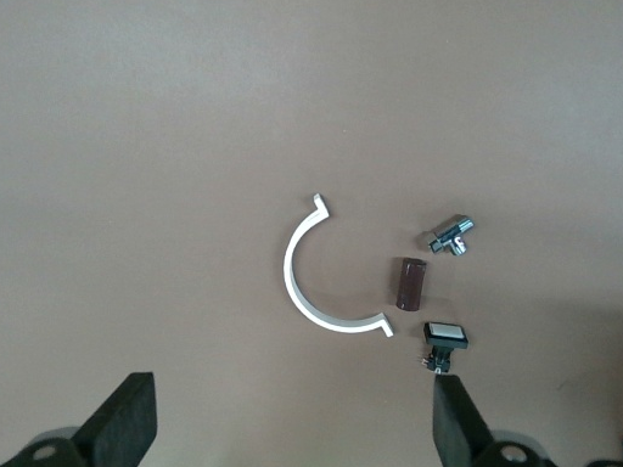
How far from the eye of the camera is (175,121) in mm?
573

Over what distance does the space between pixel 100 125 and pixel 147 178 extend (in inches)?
3.33

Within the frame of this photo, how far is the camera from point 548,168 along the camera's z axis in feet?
1.82

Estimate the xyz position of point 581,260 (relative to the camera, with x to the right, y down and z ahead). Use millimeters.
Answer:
(337, 34, 579)

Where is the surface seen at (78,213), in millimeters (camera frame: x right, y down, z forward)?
(-298, -26, 608)

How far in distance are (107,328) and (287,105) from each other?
0.38 metres

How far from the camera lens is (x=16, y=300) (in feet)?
2.10

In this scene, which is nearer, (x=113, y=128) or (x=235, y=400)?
(x=113, y=128)

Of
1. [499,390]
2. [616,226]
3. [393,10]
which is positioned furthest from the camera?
[499,390]

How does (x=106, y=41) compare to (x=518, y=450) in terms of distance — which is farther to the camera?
(x=106, y=41)

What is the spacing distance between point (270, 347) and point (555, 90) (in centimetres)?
47.4

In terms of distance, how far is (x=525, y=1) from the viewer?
0.52 meters

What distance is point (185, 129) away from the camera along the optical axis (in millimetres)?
574

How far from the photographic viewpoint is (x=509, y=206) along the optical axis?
0.57 metres

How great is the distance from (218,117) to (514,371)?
50.1cm

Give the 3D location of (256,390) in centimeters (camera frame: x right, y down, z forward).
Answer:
(-7.5, 21.4, 64.8)

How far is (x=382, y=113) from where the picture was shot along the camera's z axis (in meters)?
0.55

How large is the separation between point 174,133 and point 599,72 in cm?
50.5

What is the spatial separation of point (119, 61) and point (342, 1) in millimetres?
272

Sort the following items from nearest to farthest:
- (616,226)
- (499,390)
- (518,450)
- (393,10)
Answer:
(518,450)
(393,10)
(616,226)
(499,390)

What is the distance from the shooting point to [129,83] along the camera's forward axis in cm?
56.6

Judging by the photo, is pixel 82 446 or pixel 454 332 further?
pixel 454 332

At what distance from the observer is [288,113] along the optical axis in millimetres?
562
